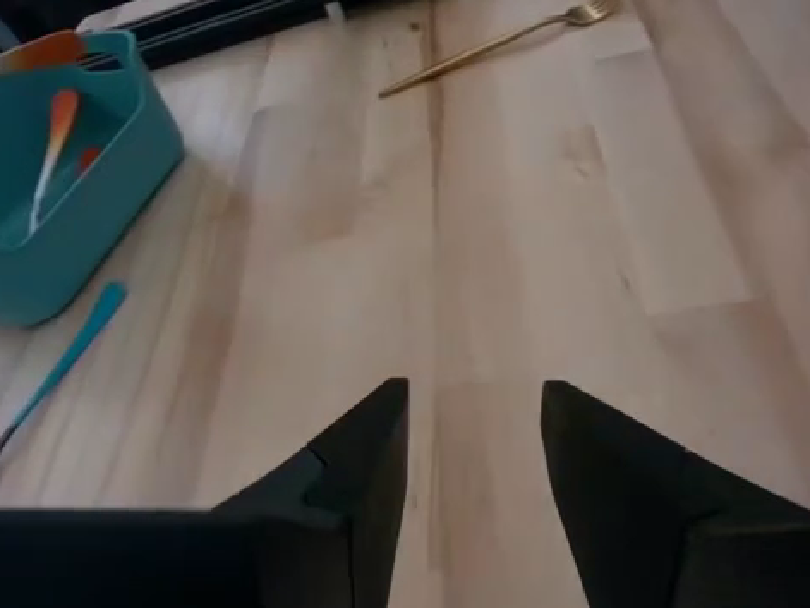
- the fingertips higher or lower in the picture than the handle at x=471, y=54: lower
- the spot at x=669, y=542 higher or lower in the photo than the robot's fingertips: lower
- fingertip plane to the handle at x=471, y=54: 12.6 inches
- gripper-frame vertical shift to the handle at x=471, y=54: 3.7 inches up
